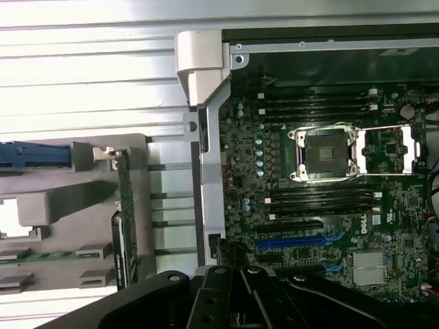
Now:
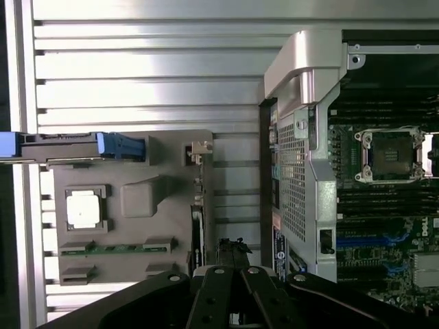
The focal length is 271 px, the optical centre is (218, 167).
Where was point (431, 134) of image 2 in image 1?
[363, 130]
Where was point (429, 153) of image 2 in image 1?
[363, 149]
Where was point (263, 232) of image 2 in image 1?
[198, 234]
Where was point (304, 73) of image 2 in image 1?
[189, 75]
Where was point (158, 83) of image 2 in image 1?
[89, 89]
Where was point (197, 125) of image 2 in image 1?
[130, 129]
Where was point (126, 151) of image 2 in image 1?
[34, 159]
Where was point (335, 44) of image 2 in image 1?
[215, 44]
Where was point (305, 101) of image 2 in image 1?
[192, 103]
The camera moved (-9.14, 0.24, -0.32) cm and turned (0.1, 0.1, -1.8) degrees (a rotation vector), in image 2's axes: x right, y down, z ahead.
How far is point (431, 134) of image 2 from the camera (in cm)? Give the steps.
Match in image 1: (363, 130)
Lens distortion: small
With the camera's turn undone = (363, 130) rotated by (-0.1, -0.1, 1.8) degrees = (363, 135)
Shift in x = 363 - 431 = -68 px
Pixels from centre = 363 - 218 = 145 px
Depth = (focal length × move right - pixels from centre × move ahead) / shift = (271 × (-9.14) - 145 × (-0.32)) / (-68) = (-2476.94 - (-46.4)) / (-68) = -2430.54 / (-68) = 35.7 cm
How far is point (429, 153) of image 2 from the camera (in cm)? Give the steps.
Match in image 1: (363, 149)
Lens distortion: small
With the camera's turn undone = (363, 149) rotated by (-0.1, -0.1, 1.8) degrees = (363, 154)
Shift in x = 363 - 429 = -66 px
Pixels from centre = 363 - 218 = 145 px
Depth = (focal length × move right - pixels from centre × move ahead) / shift = (271 × (-9.14) - 145 × (-0.32)) / (-66) = (-2476.94 - (-46.4)) / (-66) = -2430.54 / (-66) = 36.8 cm
